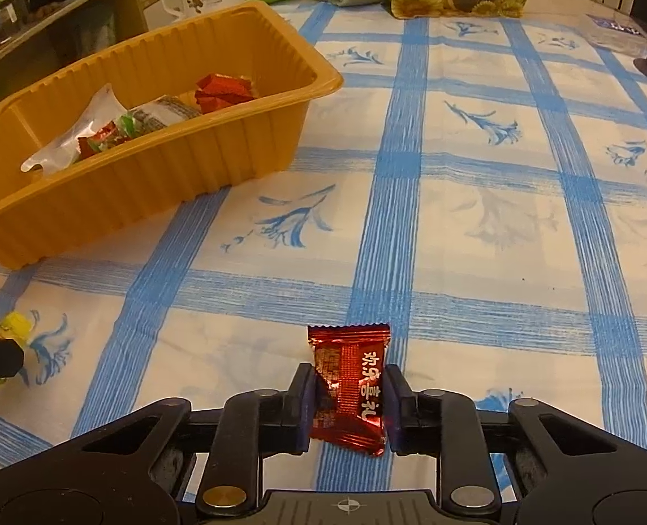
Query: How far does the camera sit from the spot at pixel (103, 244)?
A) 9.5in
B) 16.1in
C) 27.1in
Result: A) 9.5in
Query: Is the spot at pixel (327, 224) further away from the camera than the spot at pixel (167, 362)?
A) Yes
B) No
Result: A) Yes
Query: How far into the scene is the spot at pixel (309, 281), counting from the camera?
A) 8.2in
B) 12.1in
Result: A) 8.2in
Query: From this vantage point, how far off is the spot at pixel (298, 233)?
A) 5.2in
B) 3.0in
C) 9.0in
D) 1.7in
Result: C) 9.0in
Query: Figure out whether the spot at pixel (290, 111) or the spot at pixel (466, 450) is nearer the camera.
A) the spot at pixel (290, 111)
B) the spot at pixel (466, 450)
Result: B) the spot at pixel (466, 450)
